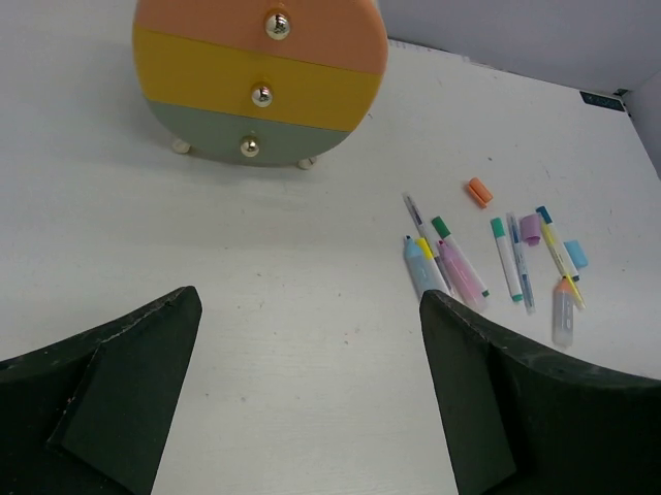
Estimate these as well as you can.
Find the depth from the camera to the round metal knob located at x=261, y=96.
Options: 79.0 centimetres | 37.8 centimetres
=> 37.8 centimetres
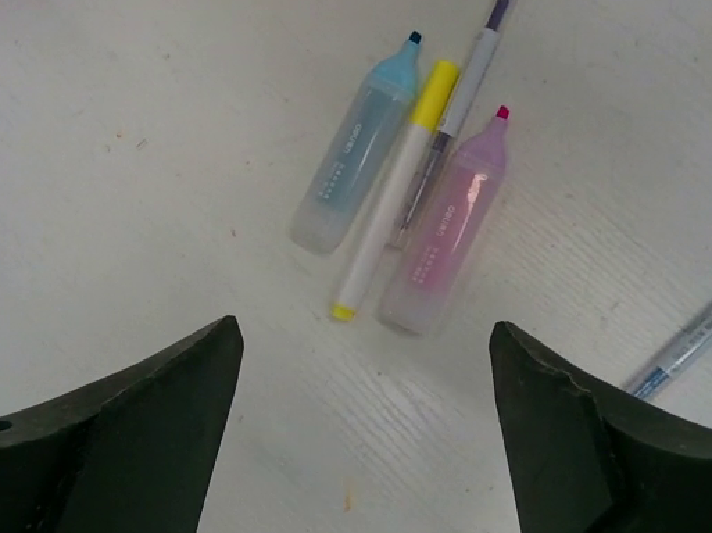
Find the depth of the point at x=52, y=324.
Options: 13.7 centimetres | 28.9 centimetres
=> 28.9 centimetres
